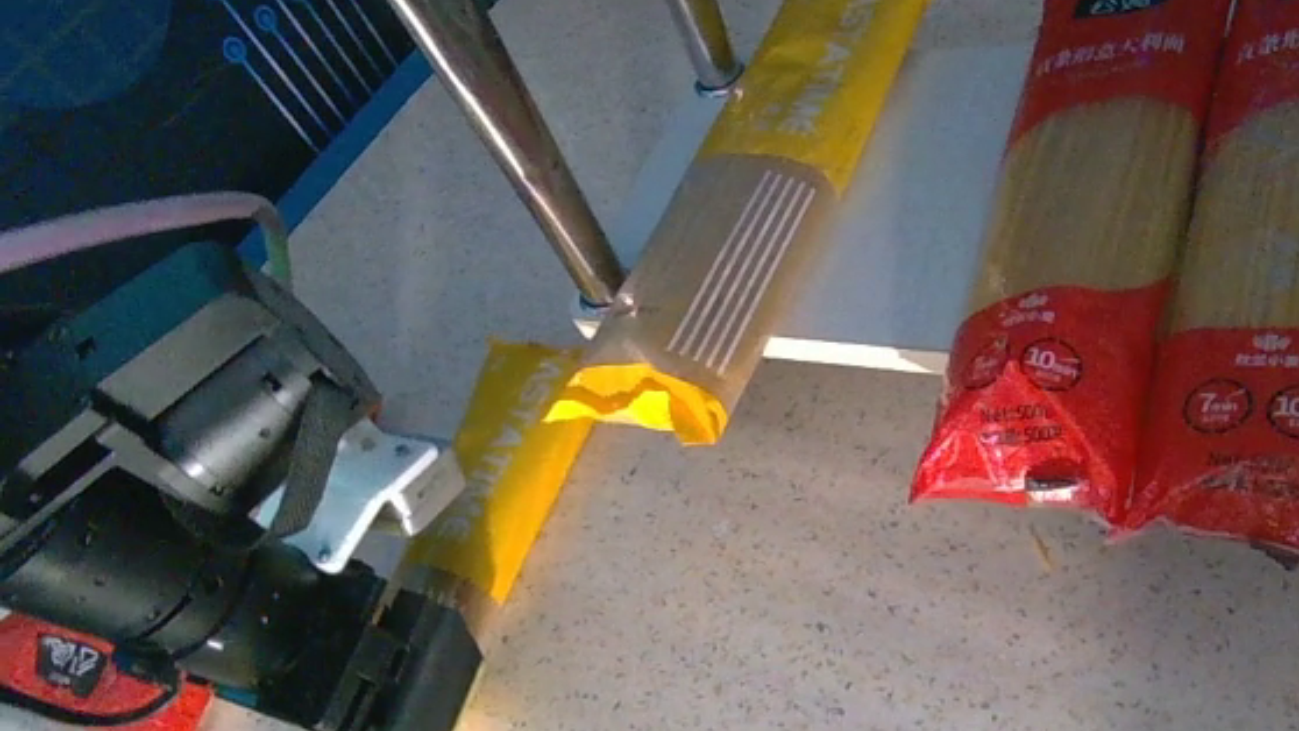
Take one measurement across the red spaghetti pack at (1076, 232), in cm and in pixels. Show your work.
True size: about 7.0 cm
Edges: (995, 215), (1177, 253)
Apparent size = sqrt((1177 - 995)^2 + (253 - 215)^2) = 186 px
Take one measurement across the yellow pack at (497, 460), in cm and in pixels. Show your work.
True size: about 6.2 cm
Edges: (453, 443), (559, 486)
Apparent size = sqrt((559 - 453)^2 + (486 - 443)^2) = 114 px
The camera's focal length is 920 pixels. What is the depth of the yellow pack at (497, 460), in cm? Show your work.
Distance = focal length * true size / apparent size = 920 * 6.2 / 114 = 50.0 cm
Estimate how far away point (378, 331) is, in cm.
59.3
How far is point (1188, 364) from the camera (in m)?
0.309
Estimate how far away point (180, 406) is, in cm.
26.4
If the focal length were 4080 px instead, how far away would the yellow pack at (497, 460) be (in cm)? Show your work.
Distance = focal length * true size / apparent size = 4080 * 6.2 / 114 = 221.9 cm
